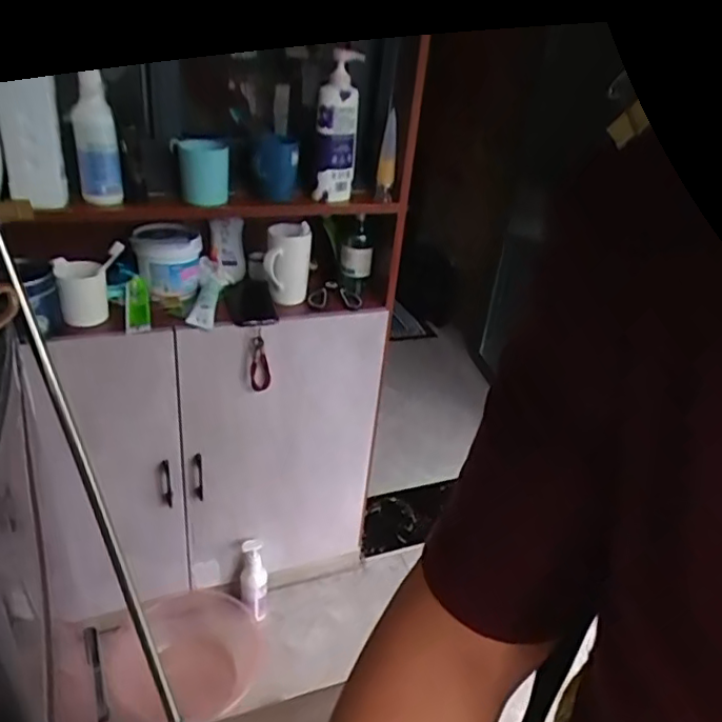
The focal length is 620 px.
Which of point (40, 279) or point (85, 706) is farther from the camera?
point (85, 706)

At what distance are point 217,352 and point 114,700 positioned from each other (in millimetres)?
739

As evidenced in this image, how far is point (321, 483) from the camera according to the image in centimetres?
145.5

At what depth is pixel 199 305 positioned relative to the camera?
3.729ft

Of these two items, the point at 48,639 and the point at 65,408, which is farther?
the point at 48,639

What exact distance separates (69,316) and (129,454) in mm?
304

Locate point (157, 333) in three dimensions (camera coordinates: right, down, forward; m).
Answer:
(-0.360, -0.049, 1.089)

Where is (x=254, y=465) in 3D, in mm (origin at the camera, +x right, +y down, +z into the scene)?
(-230, 225, 1326)

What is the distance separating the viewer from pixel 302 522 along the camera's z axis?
147.5 centimetres

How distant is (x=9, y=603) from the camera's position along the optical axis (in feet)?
3.757

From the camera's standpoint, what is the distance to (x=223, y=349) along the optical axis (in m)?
1.158

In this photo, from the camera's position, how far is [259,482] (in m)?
1.356

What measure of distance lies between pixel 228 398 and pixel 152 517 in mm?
306

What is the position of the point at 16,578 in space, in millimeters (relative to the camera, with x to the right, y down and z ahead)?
(-641, 404, 1146)

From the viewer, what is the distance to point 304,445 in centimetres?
136.9

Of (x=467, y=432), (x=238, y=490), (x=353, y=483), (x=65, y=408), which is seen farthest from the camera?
(x=467, y=432)

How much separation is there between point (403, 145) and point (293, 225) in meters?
0.257

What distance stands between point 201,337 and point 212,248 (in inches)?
9.24

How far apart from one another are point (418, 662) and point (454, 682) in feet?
0.069

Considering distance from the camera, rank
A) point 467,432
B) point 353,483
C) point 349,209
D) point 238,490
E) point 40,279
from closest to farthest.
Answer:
point 40,279
point 349,209
point 238,490
point 353,483
point 467,432

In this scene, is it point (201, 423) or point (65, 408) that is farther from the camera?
point (201, 423)

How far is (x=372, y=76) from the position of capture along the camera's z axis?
3.672ft

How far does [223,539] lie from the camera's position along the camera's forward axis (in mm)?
1387
